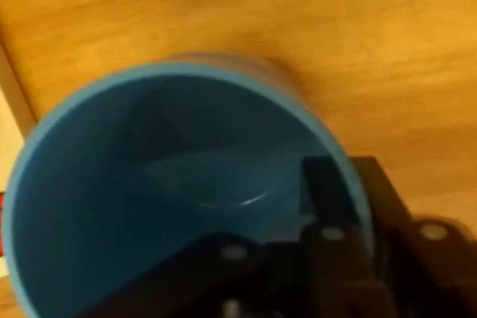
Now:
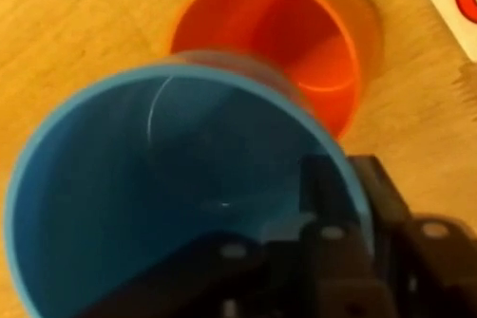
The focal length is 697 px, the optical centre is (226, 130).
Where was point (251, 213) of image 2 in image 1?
moved
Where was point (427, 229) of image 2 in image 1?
on the gripper
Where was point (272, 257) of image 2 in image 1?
on the gripper
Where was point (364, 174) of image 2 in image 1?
on the gripper
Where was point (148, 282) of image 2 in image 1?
on the gripper
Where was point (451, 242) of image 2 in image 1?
on the gripper
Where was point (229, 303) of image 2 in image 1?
on the gripper
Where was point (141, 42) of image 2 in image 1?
out of view
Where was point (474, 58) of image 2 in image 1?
out of view
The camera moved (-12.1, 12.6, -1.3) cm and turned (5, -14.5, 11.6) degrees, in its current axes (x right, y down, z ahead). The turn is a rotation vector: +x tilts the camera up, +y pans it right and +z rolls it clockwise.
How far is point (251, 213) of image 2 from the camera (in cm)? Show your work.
In image 1: it moved, so can't triangulate
Estimated depth ~ 22.5 cm
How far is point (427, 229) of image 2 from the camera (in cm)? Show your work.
In image 1: it moves with the camera, so can't triangulate
Estimated depth ~ 13.3 cm
